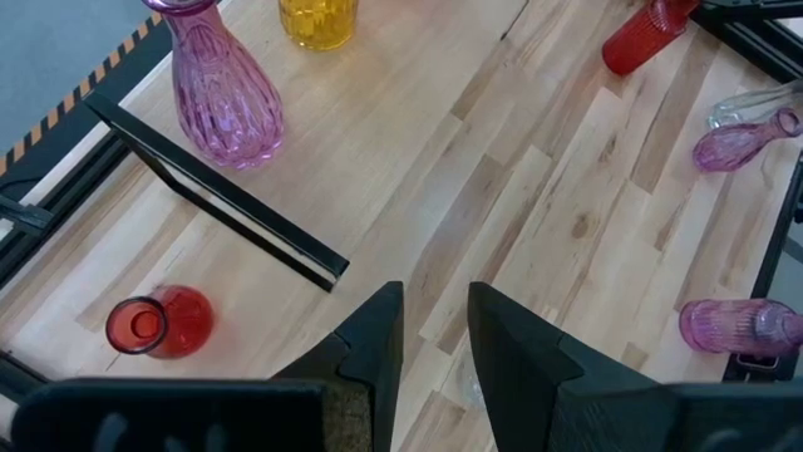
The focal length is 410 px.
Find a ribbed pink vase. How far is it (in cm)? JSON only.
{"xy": [227, 96], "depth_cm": 23.8}
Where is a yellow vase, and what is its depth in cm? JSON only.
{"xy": [319, 20], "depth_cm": 30.2}
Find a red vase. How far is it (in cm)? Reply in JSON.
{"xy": [159, 322], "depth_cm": 31.2}
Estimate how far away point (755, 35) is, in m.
0.62
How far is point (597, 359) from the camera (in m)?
0.07
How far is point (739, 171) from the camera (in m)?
0.58
